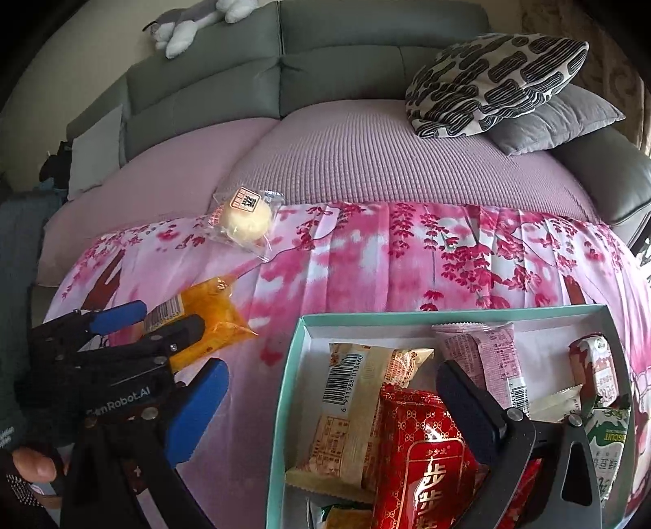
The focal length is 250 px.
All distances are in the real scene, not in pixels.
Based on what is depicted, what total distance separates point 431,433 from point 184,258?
0.944ft

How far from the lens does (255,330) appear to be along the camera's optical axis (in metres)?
0.193

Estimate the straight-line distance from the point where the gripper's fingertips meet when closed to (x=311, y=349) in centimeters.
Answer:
4.9

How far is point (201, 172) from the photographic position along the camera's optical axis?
440 millimetres

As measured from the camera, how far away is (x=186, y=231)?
0.289 m

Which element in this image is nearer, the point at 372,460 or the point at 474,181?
the point at 372,460

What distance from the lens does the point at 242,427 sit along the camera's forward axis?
14.9cm

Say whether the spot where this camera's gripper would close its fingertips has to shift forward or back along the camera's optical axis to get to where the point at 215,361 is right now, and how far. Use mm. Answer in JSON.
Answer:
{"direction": "back", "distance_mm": 31}

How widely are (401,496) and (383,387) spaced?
57 millimetres

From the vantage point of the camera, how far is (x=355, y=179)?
0.308m

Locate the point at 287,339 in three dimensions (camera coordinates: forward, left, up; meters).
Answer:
(0.186, 0.032, -0.040)

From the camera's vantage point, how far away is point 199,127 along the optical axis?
2.221ft

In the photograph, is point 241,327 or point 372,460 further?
point 241,327

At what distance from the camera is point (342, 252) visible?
0.232 metres

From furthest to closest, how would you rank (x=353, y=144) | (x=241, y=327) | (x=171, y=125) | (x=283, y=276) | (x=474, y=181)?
(x=171, y=125), (x=353, y=144), (x=474, y=181), (x=283, y=276), (x=241, y=327)

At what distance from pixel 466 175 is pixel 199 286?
35.0 centimetres

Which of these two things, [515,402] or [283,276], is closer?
[515,402]

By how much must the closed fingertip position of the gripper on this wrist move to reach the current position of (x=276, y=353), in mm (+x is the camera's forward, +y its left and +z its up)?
(51, 42, -13)

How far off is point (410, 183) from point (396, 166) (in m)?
0.040

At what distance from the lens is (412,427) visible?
0.099 metres

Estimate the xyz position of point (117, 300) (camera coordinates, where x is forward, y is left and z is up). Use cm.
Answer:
(22.2, 25.7, -1.7)

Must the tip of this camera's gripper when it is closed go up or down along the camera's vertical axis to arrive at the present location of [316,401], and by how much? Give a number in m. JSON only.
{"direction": "down", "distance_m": 0.040}

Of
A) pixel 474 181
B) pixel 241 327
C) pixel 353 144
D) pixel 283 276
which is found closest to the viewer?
pixel 241 327

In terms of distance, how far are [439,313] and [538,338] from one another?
10.7 cm

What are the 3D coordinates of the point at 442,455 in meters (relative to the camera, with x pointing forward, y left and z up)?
(0.090, -0.053, -0.080)

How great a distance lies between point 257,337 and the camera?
0.189 metres

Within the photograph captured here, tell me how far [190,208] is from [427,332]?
16.60 inches
